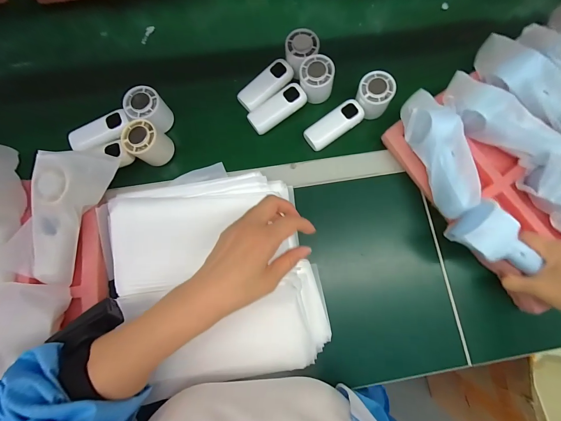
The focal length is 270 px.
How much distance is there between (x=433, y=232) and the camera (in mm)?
418

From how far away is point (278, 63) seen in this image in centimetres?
44.1

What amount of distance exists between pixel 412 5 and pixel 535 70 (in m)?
0.296

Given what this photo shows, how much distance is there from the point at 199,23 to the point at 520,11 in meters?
0.715

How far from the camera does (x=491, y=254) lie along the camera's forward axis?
13.35 inches

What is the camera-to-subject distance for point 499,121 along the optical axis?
1.258 feet

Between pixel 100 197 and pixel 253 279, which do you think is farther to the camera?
pixel 100 197

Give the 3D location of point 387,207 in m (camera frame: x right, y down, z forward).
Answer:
(0.174, -0.005, 0.434)

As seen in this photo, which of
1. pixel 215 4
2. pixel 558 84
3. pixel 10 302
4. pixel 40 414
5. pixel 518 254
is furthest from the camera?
pixel 215 4

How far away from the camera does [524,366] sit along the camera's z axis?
57.8 centimetres

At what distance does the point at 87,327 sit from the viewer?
28.1 centimetres

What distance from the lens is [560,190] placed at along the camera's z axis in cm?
36.5

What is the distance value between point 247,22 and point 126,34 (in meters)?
0.267

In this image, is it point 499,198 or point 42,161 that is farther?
point 499,198

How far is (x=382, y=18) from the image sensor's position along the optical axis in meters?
0.598

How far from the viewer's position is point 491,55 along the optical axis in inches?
16.72

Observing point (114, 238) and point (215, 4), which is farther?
point (215, 4)

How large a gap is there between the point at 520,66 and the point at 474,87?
76 mm

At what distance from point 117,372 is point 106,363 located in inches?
0.62

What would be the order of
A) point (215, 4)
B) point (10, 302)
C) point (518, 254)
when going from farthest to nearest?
point (215, 4), point (518, 254), point (10, 302)

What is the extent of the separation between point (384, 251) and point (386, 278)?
0.041 m

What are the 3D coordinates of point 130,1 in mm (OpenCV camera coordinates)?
(-293, -408, 524)

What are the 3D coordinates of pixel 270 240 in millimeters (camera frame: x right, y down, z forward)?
(-9, 28, 251)
